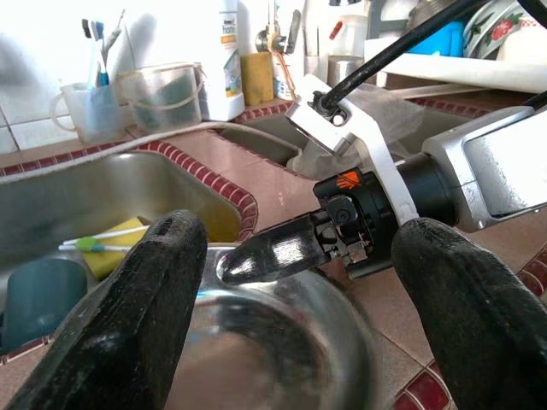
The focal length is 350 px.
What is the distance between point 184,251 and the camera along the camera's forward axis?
8.2 cm

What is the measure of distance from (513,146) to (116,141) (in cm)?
50.2

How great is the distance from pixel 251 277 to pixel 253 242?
2.2 cm

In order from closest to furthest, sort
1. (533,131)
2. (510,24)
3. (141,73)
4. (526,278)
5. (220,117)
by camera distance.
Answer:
1. (533,131)
2. (526,278)
3. (141,73)
4. (220,117)
5. (510,24)

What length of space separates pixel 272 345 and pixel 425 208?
0.390 feet

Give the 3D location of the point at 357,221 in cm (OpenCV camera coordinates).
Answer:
(4.4, 1.0, 18.5)

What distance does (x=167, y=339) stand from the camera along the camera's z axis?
0.07 metres

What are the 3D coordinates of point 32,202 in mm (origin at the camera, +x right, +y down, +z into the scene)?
(-324, 1, 455)

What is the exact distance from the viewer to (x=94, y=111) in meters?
0.49

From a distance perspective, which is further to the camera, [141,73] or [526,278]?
[141,73]

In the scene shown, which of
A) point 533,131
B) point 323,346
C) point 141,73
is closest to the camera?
point 533,131

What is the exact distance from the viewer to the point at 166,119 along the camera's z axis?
0.50 m

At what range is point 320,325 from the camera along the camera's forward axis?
0.21m

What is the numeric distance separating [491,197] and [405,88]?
2.130ft

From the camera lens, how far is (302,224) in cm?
20.0

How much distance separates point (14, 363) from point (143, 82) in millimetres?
383

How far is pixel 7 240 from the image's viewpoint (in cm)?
45.4

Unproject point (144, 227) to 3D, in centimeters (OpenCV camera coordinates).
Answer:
(-20.0, 3.8, 52.3)

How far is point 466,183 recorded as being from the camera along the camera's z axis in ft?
0.58

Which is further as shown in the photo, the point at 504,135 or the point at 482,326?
the point at 504,135

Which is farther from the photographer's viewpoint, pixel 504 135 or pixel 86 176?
pixel 86 176

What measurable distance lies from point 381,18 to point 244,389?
811 mm

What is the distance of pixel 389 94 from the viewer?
642mm
